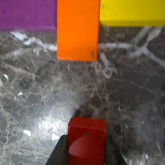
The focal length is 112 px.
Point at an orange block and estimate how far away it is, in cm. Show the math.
Position in the image: (77, 17)
Edge pixels: (56, 16), (99, 17)
Apparent size = sqrt((99 - 56)^2 + (17 - 16)^2) = 43 px
Real size ≈ 2.9 cm
Depth = focal length * real size / apparent size = 112 * 2.9 / 43 = 7.6 cm
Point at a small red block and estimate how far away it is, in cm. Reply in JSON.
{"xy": [86, 127], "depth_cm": 8.5}
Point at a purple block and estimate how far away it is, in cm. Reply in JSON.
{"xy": [20, 5], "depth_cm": 8.0}
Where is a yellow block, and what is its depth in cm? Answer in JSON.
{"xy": [152, 0], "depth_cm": 6.7}
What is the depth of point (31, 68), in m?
0.100
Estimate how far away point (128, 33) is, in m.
0.085
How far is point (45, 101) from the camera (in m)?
0.103
